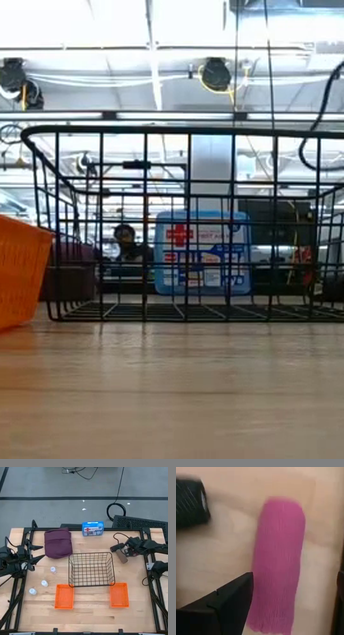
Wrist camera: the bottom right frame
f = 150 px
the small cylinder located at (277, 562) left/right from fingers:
Left by 1.3 centimeters
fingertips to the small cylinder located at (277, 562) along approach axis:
1.7 centimeters
